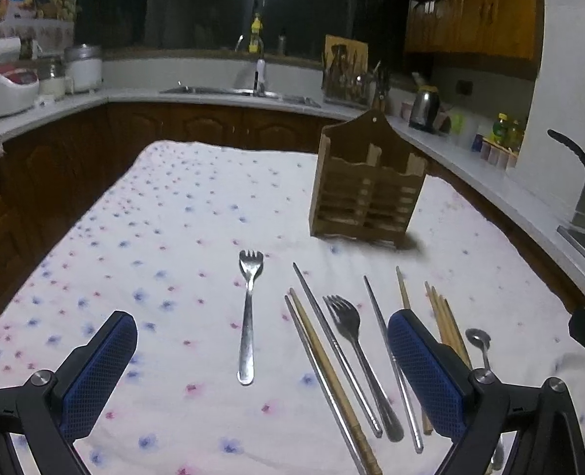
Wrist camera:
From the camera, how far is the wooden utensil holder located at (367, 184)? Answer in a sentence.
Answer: The camera is separated from the wooden utensil holder located at (367, 184) by 41.1 cm.
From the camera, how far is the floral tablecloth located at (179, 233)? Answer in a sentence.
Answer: The camera is separated from the floral tablecloth located at (179, 233) by 39.6 cm.
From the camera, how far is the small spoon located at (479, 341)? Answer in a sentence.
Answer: The camera is separated from the small spoon located at (479, 341) by 30.1 cm.
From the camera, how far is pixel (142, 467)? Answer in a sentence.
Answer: The camera is separated from pixel (142, 467) by 14.8 cm.
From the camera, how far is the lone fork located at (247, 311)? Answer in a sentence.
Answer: The camera is separated from the lone fork located at (247, 311) by 30.1 cm.
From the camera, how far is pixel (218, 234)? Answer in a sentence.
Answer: The camera is separated from pixel (218, 234) by 41.2 cm.
